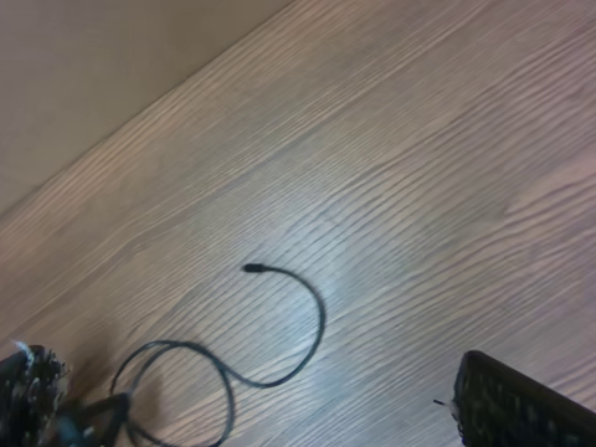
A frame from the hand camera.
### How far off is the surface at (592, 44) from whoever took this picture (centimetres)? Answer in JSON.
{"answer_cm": 47.7}

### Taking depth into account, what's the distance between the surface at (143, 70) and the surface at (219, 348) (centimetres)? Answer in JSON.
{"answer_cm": 35.8}

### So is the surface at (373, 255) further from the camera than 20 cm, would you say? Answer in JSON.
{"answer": true}

